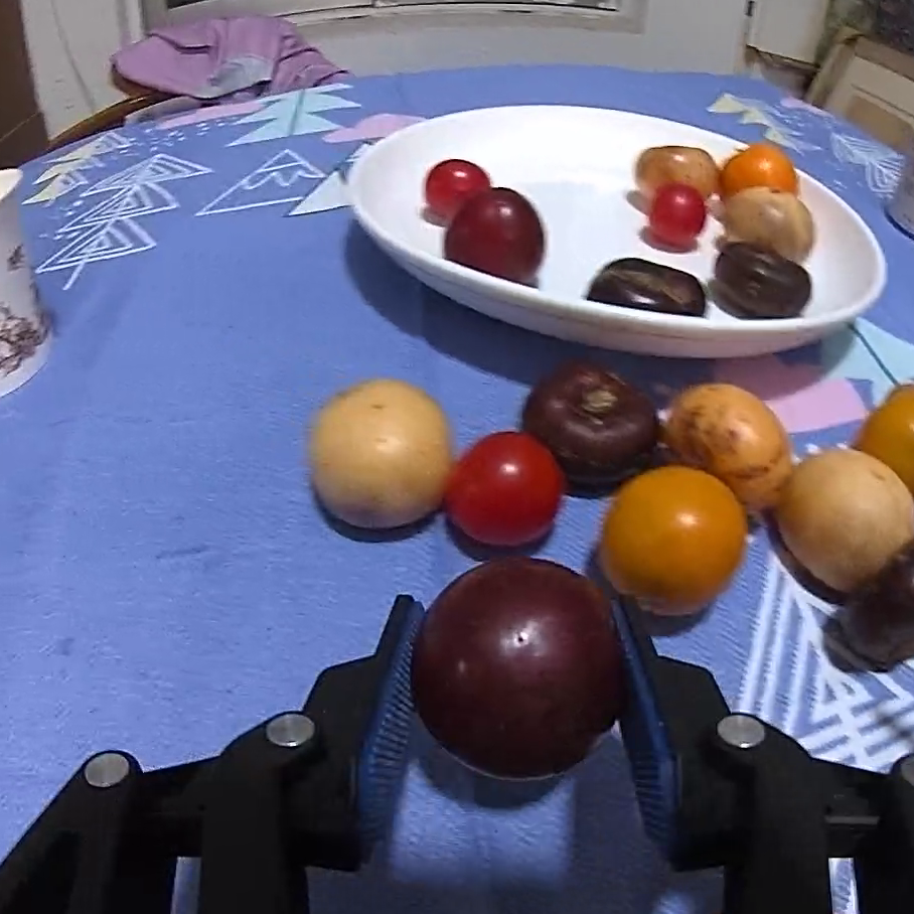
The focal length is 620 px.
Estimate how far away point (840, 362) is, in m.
0.239
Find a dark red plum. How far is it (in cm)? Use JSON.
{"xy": [520, 665], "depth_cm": 9.2}
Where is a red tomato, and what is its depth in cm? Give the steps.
Position in the image: (505, 487)
Opposite edges: (486, 547), (524, 432)
Size in the image = sqrt((524 - 486)^2 + (547 - 432)^2) = 121 px
True size ≈ 3.2 cm
Depth = focal length * true size / size in the image = 620 * 3.2 / 121 = 16.4 cm
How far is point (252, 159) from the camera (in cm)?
36.1
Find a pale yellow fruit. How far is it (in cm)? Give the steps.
Position in the image: (378, 451)
Opposite edges: (373, 379), (387, 528)
Size in the image = sqrt((387 - 373)^2 + (528 - 379)^2) = 150 px
True size ≈ 4.1 cm
Depth = focal length * true size / size in the image = 620 * 4.1 / 150 = 16.9 cm
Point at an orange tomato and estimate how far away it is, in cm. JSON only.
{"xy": [670, 539], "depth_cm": 13.8}
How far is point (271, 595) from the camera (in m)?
0.154
